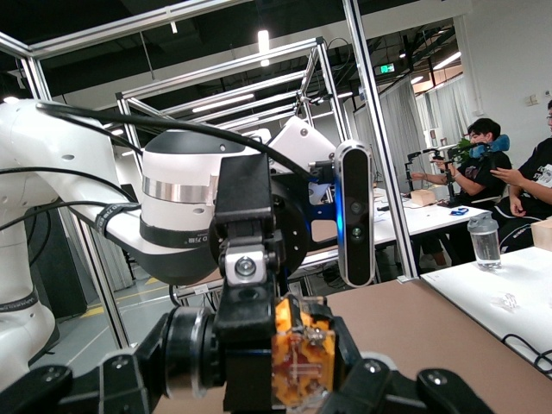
(1) Where along the depth axis is the spot at (x=366, y=388), counting from the camera? Write numbers in words.
Solution: Ninety-nine millimetres.
(2) Where along the depth axis is the spot at (x=396, y=400), counting from the camera? Write numbers in words.
Solution: One hundred three millimetres.
(3) Where along the depth axis is the spot at (x=428, y=391), counting from the camera? Write numbers in words.
Solution: Ninety-eight millimetres.
(4) Where along the depth axis is the spot at (x=62, y=373), counting from the camera? Write numbers in words.
Solution: One hundred five millimetres.
(5) Where along the depth axis is the spot at (x=483, y=225), counting from the camera? Write numbers in words.
Solution: One thousand one hundred sixty-nine millimetres.
(6) Where along the depth axis is the spot at (x=415, y=260), counting from the camera? Write numbers in words.
Solution: One thousand two hundred eighty-nine millimetres.
